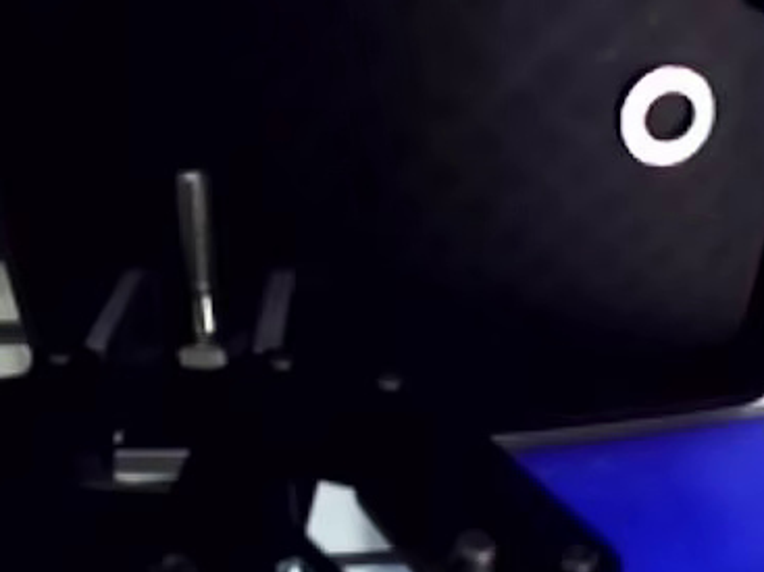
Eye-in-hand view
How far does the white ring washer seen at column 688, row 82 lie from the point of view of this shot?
The camera is 6.5 inches from the white ring washer seen at column 688, row 82.
